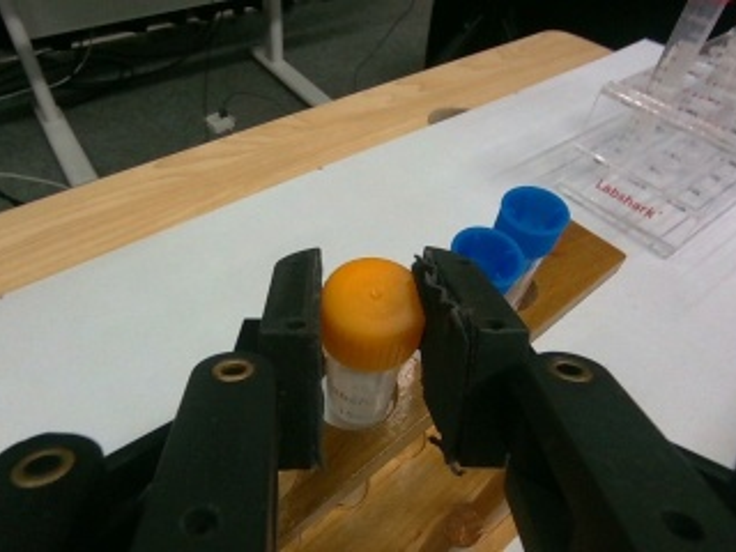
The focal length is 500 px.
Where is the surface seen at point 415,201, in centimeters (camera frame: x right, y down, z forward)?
(2.9, -4.7, 31.9)

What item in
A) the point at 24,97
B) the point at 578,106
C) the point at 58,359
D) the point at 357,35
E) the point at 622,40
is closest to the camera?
the point at 58,359

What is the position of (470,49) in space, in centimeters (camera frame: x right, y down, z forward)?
(29.1, -65.3, 146.7)

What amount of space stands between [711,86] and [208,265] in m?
0.306

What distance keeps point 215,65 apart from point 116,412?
5.840 feet

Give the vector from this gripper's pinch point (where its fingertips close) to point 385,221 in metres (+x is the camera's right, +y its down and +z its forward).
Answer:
(0.010, -0.040, 0.189)

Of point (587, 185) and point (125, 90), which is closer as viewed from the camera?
point (587, 185)

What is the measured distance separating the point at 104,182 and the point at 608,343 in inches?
12.97

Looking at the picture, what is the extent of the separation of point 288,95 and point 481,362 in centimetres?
168.1

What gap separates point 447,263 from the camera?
94 mm

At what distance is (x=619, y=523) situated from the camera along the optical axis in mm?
48

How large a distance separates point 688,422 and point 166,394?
230mm

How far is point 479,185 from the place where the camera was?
1.104ft

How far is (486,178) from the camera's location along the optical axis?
0.343 meters

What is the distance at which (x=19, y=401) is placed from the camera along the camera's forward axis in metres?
0.202

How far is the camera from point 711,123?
0.274 metres

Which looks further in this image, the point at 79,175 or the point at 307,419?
the point at 79,175

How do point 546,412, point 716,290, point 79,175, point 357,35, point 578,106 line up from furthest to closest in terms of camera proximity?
point 357,35 > point 79,175 > point 578,106 > point 716,290 > point 546,412

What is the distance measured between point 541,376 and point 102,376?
0.207 metres

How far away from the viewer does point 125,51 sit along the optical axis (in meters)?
1.746

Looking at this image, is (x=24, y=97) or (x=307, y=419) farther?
(x=24, y=97)

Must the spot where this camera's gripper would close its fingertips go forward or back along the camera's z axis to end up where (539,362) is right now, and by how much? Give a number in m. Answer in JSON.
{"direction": "back", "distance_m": 0.041}

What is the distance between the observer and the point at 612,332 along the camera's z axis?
10.33 inches

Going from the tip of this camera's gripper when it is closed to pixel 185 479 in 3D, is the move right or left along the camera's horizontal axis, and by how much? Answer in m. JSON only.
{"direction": "left", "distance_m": 0.018}

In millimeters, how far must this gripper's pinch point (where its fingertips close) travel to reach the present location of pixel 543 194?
55

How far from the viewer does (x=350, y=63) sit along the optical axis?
181.8 cm

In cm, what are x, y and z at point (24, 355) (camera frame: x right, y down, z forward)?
(-15.9, 3.7, 21.7)
